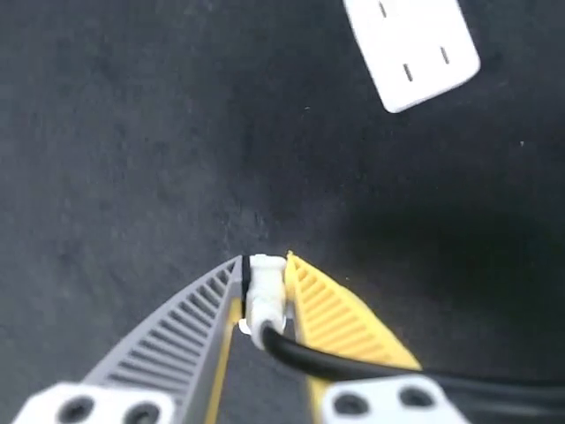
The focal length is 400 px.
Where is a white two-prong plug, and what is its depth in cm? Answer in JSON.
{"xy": [263, 296], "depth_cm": 11.8}
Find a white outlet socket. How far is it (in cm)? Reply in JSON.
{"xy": [411, 49], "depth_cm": 13.0}
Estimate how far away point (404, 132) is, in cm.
15.2
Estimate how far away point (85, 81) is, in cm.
17.5
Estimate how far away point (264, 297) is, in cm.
11.7
